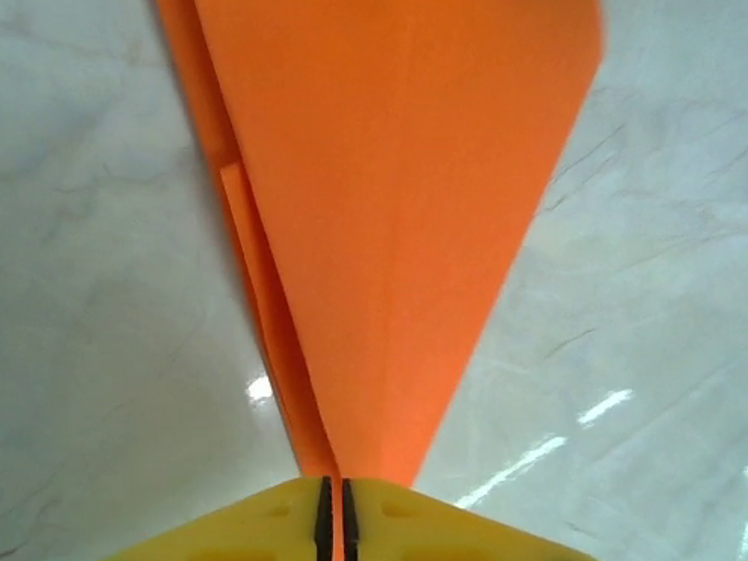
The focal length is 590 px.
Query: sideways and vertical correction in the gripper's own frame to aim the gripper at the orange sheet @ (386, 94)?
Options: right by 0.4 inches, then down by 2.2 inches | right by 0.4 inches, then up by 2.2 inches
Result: right by 0.4 inches, then up by 2.2 inches
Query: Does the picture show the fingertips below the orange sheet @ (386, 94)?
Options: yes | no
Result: yes
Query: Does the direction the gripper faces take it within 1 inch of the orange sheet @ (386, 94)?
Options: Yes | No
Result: No
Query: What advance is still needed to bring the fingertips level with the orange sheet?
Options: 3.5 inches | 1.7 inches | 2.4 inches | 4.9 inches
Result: 1.7 inches
